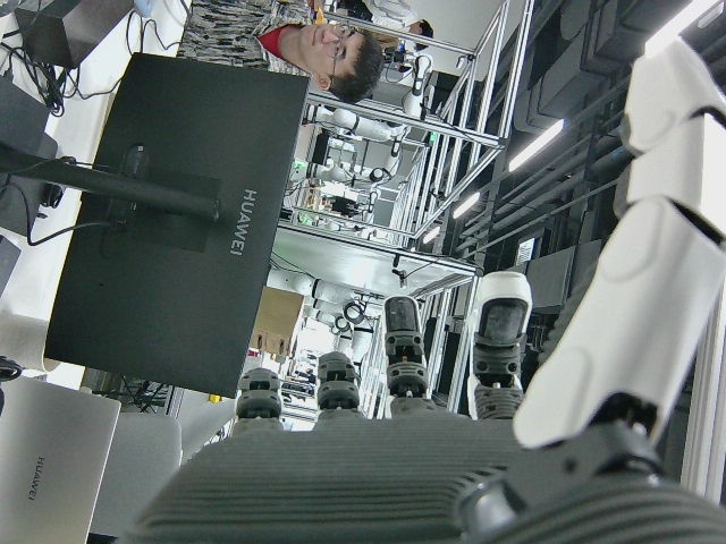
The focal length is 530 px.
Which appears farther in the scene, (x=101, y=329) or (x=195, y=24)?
(x=195, y=24)

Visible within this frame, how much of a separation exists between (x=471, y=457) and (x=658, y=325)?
45mm

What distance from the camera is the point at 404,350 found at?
9.17 inches

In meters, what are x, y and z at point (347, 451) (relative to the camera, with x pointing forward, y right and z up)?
(0.111, -0.004, -0.037)

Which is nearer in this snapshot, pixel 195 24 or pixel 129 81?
pixel 129 81

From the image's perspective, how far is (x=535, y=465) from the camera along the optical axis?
93 millimetres

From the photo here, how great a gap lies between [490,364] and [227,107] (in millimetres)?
756

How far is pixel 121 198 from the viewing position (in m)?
0.735

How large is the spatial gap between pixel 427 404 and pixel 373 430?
0.086 m

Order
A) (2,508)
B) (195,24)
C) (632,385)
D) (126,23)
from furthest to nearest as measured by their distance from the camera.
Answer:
(195,24), (126,23), (2,508), (632,385)

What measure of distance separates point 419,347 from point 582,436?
0.147 m

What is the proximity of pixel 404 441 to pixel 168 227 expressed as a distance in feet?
2.512

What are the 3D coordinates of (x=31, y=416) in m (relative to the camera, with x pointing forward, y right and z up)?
(0.827, -0.526, -0.222)

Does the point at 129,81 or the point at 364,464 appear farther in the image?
the point at 129,81

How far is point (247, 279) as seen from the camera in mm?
789

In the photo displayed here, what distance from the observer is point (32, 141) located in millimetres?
755

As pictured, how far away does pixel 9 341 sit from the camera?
2.601ft

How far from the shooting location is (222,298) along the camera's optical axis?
30.93 inches

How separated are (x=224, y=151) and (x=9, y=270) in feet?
1.202

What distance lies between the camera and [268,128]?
32.67 inches

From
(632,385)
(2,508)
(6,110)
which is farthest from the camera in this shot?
(2,508)

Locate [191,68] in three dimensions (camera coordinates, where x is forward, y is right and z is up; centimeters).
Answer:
(86.2, -28.4, 34.1)

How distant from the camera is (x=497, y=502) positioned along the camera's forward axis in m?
0.093
